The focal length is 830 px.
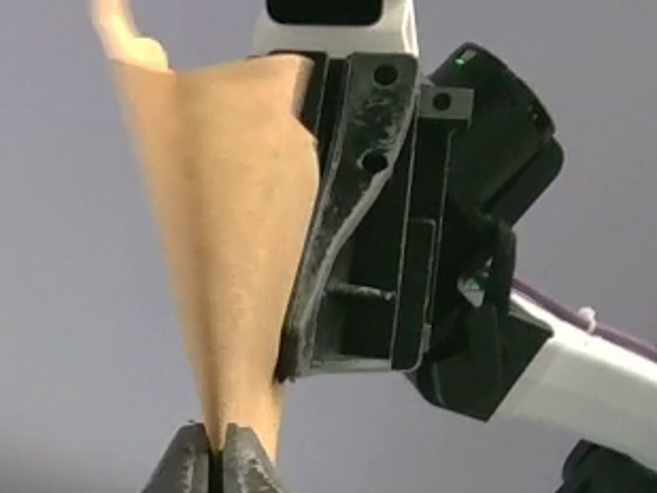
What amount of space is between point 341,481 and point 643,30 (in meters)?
0.526

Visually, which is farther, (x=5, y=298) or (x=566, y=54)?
(x=5, y=298)

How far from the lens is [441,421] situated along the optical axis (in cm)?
88.8

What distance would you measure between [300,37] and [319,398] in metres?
0.619

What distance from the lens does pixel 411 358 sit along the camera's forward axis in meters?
0.273

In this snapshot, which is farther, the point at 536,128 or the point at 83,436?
the point at 83,436

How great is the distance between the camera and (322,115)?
270 mm

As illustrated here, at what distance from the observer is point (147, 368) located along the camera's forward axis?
33.59 inches

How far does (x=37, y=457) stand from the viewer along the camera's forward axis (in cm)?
88.7

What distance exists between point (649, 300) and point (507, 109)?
21.35 inches

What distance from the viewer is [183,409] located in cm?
87.1

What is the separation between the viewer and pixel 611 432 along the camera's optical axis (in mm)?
487

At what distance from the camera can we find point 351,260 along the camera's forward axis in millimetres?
269

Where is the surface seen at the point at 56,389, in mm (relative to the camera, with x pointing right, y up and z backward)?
(-293, -154, -859)

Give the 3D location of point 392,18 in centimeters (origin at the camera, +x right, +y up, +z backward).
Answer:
(2.1, 7.7, -29.7)

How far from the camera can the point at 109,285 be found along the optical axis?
82.1 cm

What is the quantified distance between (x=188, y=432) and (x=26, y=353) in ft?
2.523

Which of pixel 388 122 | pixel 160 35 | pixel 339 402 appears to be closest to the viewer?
pixel 388 122

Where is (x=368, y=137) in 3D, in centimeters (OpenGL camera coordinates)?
(1.1, 3.3, -26.0)

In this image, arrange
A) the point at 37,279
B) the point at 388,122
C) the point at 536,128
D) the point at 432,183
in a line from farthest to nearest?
1. the point at 37,279
2. the point at 536,128
3. the point at 432,183
4. the point at 388,122

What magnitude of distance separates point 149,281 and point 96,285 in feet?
0.181

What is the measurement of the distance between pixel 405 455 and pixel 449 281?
56.2 cm

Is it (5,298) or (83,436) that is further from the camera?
(83,436)
